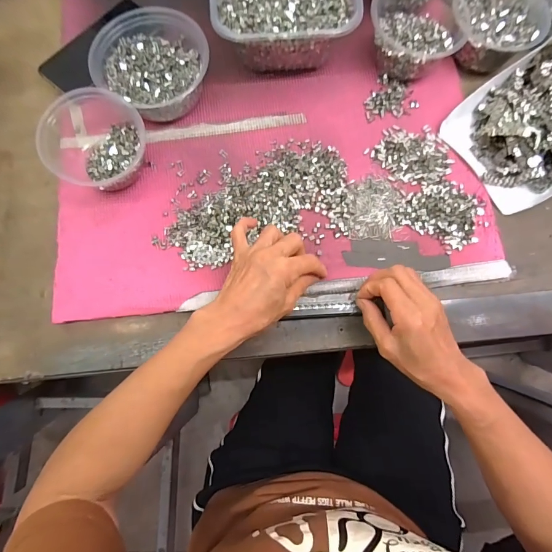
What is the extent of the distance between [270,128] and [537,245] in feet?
1.186

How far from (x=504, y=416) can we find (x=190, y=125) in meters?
0.477

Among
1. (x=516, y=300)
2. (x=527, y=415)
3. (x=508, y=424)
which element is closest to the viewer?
(x=508, y=424)

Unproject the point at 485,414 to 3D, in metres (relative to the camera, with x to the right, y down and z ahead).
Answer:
(0.189, 0.125, 0.311)

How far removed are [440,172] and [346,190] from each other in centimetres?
11.7

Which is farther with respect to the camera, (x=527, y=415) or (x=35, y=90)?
(x=527, y=415)

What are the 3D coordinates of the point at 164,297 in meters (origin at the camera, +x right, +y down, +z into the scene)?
(-0.129, 0.025, 0.403)

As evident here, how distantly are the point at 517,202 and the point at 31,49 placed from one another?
0.675 metres

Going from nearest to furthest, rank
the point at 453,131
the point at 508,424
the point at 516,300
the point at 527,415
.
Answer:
the point at 508,424 < the point at 516,300 < the point at 453,131 < the point at 527,415

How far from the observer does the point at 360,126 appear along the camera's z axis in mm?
454

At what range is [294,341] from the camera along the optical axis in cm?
40.2

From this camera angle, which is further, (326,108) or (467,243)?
(326,108)

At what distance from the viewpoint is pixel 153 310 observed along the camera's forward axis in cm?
40.3

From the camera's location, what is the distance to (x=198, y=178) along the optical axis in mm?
438

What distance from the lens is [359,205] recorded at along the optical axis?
425 millimetres

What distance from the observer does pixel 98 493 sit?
0.961 feet

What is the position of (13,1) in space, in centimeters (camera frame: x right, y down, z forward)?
(-37.8, -39.5, 52.0)

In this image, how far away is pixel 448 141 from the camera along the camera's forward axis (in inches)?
17.48

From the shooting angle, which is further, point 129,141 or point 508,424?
point 129,141

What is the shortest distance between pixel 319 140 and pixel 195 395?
2.750 ft

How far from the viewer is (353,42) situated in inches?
18.89

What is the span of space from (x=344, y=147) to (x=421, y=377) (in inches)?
11.39

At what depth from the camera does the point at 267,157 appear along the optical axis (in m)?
0.443
